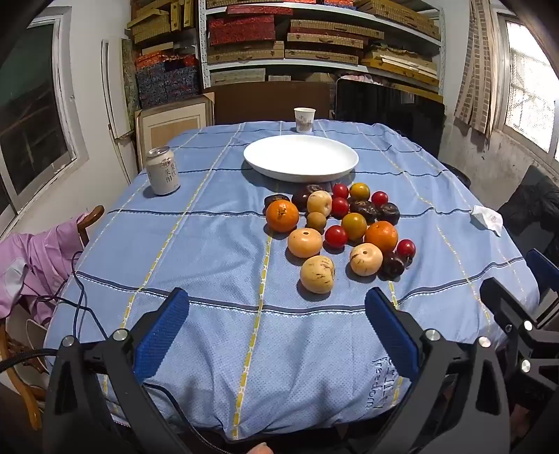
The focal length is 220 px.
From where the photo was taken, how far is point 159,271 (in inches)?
9.95

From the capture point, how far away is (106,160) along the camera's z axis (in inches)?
42.88

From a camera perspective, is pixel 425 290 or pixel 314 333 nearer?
pixel 314 333

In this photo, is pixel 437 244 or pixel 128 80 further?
pixel 128 80

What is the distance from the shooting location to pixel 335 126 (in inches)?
29.66

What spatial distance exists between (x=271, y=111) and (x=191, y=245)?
1370 mm

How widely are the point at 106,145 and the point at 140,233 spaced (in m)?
1.347

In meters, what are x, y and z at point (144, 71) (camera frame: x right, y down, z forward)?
(-1.048, -1.260, 1.109)

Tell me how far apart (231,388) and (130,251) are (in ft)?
0.831

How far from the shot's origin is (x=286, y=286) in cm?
24.0

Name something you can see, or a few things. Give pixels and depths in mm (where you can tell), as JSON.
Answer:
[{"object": "crumpled tissue", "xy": [487, 217]}, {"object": "paper cup", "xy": [305, 119], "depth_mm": 644}, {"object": "drink can", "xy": [162, 170], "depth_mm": 365}, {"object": "empty white plate", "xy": [301, 158], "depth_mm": 499}]

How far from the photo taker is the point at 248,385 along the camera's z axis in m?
0.150

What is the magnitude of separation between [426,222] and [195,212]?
0.404m

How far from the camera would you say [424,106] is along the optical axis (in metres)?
1.186

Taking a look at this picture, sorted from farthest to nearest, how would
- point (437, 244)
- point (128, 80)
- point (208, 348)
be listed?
point (128, 80), point (437, 244), point (208, 348)

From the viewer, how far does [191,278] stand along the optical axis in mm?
246

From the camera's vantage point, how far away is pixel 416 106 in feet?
3.926

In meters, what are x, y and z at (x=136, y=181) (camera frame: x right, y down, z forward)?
(-0.352, -0.124, 0.448)
